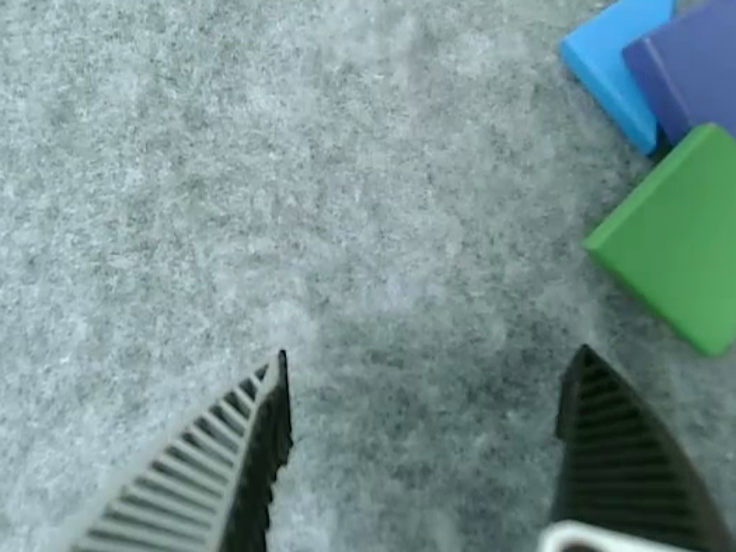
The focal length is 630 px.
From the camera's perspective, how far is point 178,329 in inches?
6.11

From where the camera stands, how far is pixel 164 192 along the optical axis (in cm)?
16.4

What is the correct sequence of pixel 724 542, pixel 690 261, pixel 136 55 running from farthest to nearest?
pixel 136 55, pixel 690 261, pixel 724 542

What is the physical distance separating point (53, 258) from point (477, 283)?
109 millimetres

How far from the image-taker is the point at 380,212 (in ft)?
0.511

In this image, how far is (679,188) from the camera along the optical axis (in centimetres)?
13.1

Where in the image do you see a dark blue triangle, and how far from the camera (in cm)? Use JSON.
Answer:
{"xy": [717, 53], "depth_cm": 13.9}

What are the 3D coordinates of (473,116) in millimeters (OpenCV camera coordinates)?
(26, -40, 158)

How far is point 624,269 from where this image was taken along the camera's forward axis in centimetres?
13.3

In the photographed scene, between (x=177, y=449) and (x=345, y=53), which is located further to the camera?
(x=345, y=53)

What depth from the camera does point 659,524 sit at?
0.081 m

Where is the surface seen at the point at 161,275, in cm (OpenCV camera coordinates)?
(-5.2, 0.0, 15.9)

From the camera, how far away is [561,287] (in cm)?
14.6

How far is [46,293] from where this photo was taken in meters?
0.162

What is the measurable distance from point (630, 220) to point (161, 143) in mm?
117

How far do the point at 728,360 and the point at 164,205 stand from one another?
0.137 m

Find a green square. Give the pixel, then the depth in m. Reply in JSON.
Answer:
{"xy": [704, 236], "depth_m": 0.130}

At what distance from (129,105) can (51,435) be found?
88 mm

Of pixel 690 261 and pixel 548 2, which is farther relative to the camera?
pixel 548 2
